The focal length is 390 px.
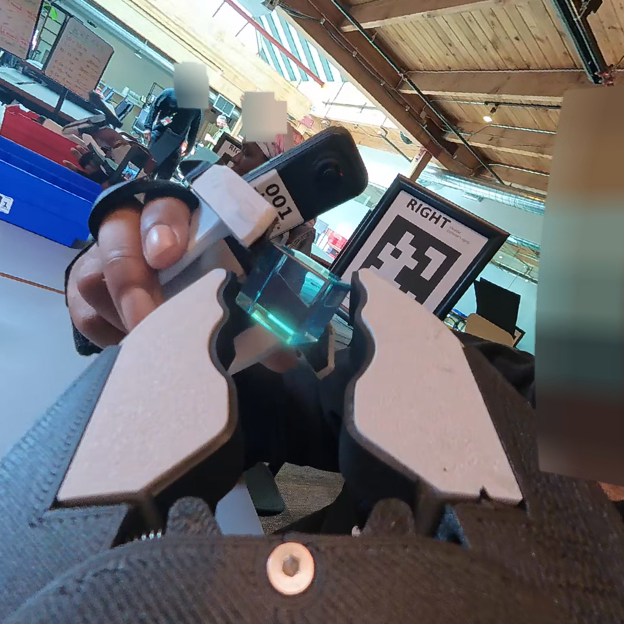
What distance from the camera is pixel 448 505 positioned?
0.064 metres

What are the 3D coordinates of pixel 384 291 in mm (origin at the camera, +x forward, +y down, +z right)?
(114, -6, 21)

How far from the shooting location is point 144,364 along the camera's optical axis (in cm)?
8.5

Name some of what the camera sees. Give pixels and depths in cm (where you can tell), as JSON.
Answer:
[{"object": "black-framed marker sign", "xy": [417, 253], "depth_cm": 78.2}, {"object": "clear glass cube", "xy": [291, 304]}]

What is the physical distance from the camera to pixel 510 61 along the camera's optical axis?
4133 millimetres

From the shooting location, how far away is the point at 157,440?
0.070 metres

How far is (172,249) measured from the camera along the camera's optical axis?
0.458 ft

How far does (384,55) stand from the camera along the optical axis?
15.647 ft

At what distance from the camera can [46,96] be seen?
2.330m

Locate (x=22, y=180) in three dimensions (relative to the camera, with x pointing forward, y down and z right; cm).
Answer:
(64.6, -22.9, -50.2)

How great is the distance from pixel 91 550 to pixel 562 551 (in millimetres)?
67

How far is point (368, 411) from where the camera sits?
0.078 metres
